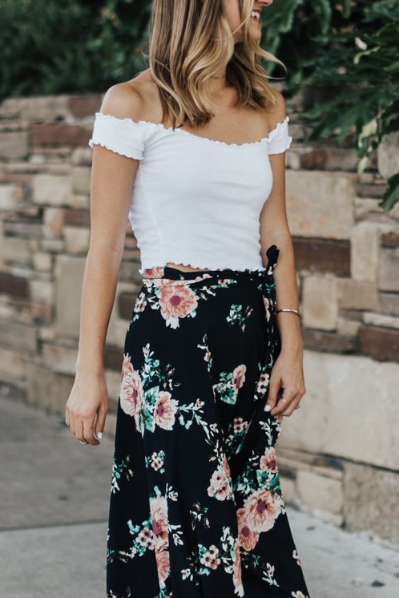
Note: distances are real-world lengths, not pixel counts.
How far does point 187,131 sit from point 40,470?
125 inches

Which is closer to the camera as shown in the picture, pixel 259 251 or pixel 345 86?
pixel 259 251

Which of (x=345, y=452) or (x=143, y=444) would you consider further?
(x=345, y=452)

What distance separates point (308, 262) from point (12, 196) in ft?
8.69

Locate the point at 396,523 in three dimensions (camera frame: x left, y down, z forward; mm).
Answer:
(-688, 786, 4488)

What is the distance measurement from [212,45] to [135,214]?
1.29ft

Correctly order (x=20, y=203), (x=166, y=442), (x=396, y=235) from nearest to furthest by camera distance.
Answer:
(x=166, y=442), (x=396, y=235), (x=20, y=203)

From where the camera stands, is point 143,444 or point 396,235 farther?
point 396,235

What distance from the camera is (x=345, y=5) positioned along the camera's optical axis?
16.0 feet

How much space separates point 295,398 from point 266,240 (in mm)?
375

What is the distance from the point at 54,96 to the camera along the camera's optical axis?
6739 millimetres

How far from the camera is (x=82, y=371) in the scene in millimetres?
2718

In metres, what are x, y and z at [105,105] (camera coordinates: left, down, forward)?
(0.19, -0.40, 2.68)

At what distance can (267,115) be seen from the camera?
2858 mm

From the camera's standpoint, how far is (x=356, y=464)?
468 cm

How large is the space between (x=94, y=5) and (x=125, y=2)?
88 cm

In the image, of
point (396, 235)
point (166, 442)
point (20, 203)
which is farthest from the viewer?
point (20, 203)

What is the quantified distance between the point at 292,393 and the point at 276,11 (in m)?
2.30

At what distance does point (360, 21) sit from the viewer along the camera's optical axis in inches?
200

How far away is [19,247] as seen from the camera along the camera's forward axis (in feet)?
23.0

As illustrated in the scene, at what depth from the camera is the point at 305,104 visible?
16.1 ft

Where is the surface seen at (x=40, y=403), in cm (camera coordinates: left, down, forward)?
(85, 56, 688)

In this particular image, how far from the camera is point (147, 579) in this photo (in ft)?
9.14
